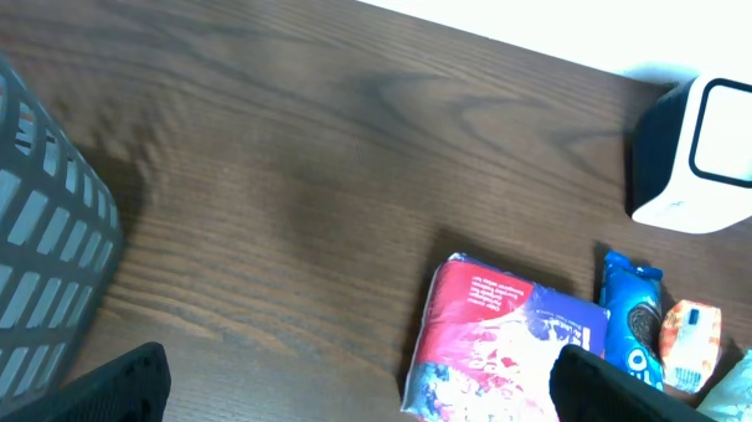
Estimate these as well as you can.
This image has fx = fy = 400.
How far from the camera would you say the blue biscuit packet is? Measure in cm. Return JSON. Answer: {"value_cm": 34}
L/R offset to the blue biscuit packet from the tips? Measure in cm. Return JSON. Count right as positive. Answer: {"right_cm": 23}
